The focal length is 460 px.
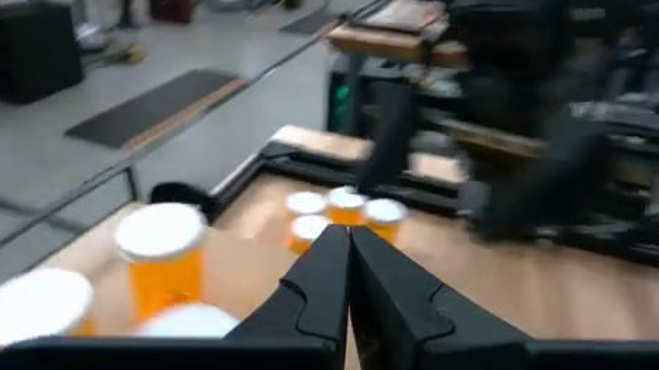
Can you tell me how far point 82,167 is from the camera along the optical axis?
228.7 centimetres

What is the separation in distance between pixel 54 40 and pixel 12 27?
29.1cm

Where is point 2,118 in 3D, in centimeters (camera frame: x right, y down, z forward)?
(-199.0, -40.5, 268.0)

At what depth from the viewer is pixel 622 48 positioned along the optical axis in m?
0.248

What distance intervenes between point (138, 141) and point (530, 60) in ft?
8.503

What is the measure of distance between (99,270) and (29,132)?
108.77 inches

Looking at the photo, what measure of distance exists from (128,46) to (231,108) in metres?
1.249

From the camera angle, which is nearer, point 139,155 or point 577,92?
point 577,92

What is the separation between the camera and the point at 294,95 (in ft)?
10.760

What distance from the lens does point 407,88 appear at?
285mm

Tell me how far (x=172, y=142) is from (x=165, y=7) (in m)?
2.533

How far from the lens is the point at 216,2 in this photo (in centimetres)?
497.4

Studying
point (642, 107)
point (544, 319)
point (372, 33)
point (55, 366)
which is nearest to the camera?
point (55, 366)

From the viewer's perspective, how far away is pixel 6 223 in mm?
1875

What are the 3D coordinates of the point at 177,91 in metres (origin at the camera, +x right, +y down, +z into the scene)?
(-1.074, -0.662, 3.180)

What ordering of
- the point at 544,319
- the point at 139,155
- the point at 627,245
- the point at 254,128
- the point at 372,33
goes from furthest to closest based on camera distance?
the point at 254,128 > the point at 139,155 > the point at 372,33 > the point at 627,245 > the point at 544,319

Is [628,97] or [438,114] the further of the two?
[438,114]

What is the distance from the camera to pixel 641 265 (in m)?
0.601

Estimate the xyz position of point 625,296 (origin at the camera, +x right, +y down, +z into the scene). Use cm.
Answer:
(34.6, 13.0, 55.0)

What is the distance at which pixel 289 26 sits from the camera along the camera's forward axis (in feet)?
15.742

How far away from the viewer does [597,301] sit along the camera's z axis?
0.539 metres

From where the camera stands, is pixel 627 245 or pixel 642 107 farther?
pixel 627 245

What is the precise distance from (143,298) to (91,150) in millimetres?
2493
